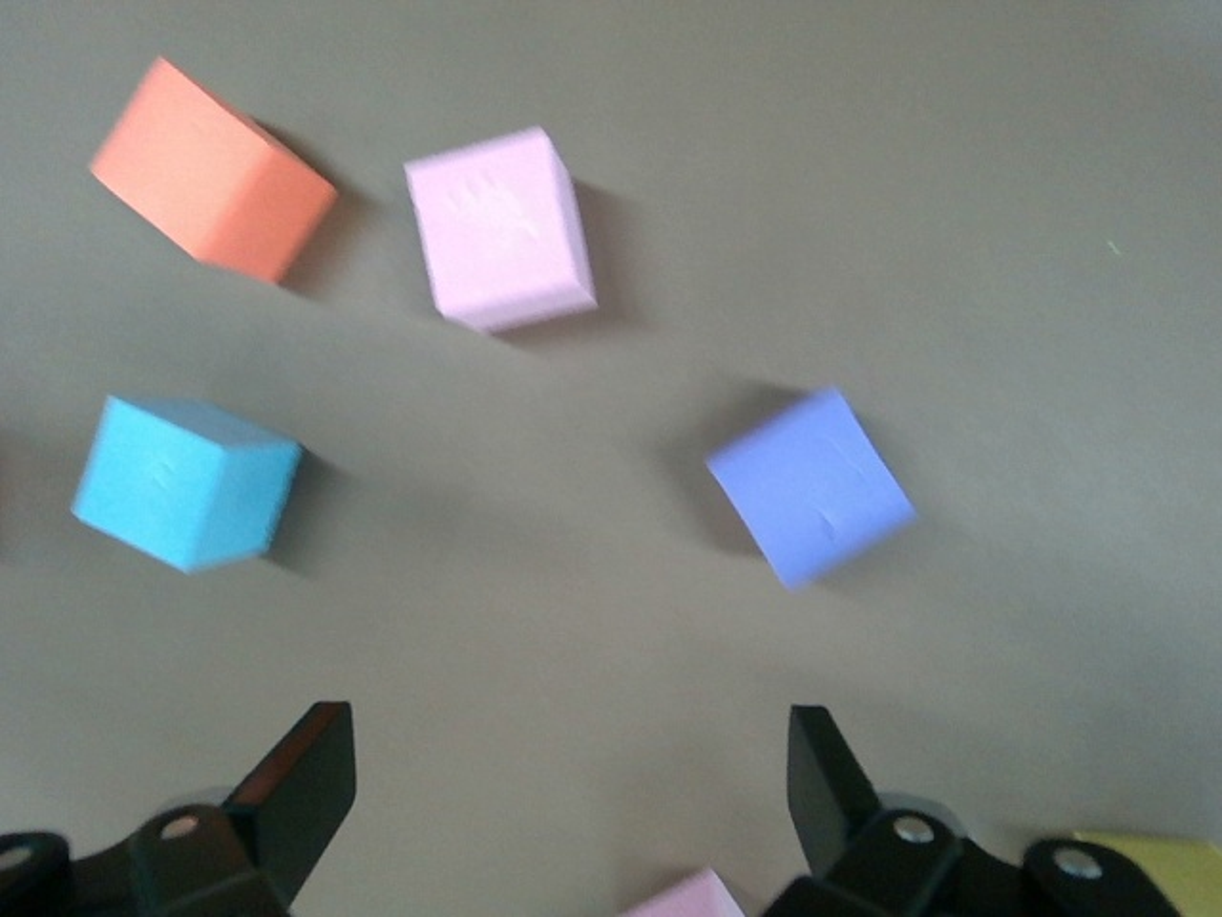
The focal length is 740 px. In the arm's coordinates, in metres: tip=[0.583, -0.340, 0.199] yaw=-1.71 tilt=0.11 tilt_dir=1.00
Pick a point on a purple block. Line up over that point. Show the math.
Purple block: at (816, 497)
Where the gripper would land: (638, 573)
Gap right in the image: about 0.077 m
Gap up in the image: about 0.042 m
Image right, in the arm's axes = (cos(yaw), sin(yaw)) = (cos(-1.71), sin(-1.71)) = (-0.139, -0.990)
Image up, in the arm's axes = (-sin(yaw), cos(yaw)) = (0.990, -0.139)
Move = gap right * image right + gap up * image up = 0.077 * (-0.139, -0.990) + 0.042 * (0.990, -0.139) = (0.031, -0.082) m
New position = tip + move = (0.583, -0.340) + (0.031, -0.082) = (0.614, -0.422) m
Distance to move = sqrt(0.031^2 + (-0.082)^2) = 0.088 m
Already lined up (within 0.02 m)? 0.088 >= 0.02, so no
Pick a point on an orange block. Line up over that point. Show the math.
Orange block: at (184, 157)
Where the gripper would land: (638, 573)
Gap right in the image: about -0.187 m
Gap up in the image: about 0.193 m
Image right, in the arm's axes = (cos(yaw), sin(yaw)) = (cos(-1.71), sin(-1.71)) = (-0.139, -0.990)
Image up, in the arm's axes = (-sin(yaw), cos(yaw)) = (0.990, -0.139)
Move = gap right * image right + gap up * image up = -0.187 * (-0.139, -0.990) + 0.193 * (0.990, -0.139) = (0.217, 0.158) m
New position = tip + move = (0.583, -0.340) + (0.217, 0.158) = (0.800, -0.182) m
Distance to move = sqrt(0.217^2 + 0.158^2) = 0.268 m
Already lined up (within 0.02 m)? 0.268 >= 0.02, so no
